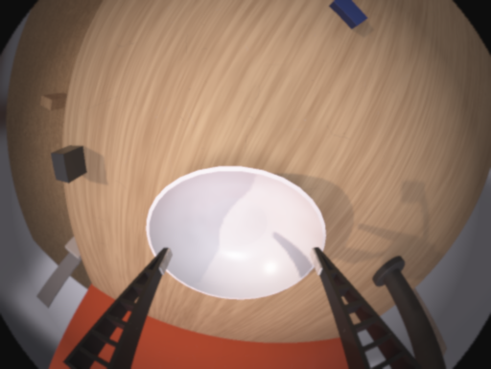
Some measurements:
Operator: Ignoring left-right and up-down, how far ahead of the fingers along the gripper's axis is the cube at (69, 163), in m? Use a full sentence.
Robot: The along-axis distance from the fingertips to the cube at (69, 163) works out to 0.048m.
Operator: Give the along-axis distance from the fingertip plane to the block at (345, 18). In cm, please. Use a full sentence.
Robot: Projected onto the approach axis, the distance from the fingertips to the block at (345, 18) comes to 6.4cm.
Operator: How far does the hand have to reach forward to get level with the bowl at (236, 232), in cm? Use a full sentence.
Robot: The approach depth from the fingertips to the bowl at (236, 232) is about 7.7cm.
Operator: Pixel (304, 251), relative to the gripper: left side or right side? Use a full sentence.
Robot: For alignment with pixel (304, 251), the direction of travel is right.
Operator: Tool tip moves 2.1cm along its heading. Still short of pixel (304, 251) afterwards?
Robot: yes
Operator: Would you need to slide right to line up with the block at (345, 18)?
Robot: yes
